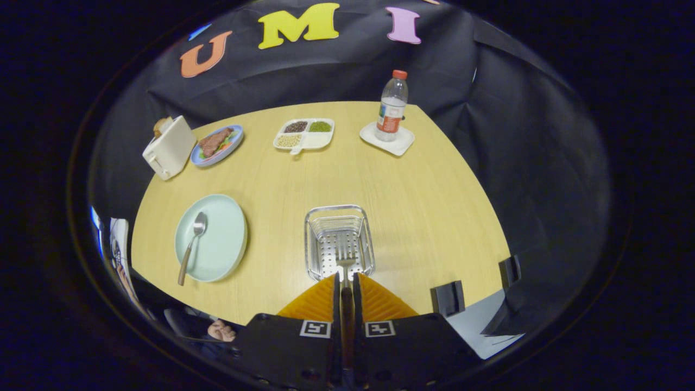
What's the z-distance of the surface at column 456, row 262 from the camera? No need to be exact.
26 cm
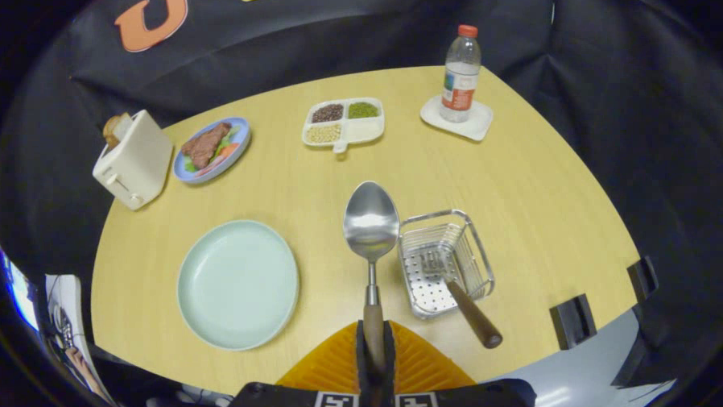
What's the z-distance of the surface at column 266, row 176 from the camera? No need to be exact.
46 cm
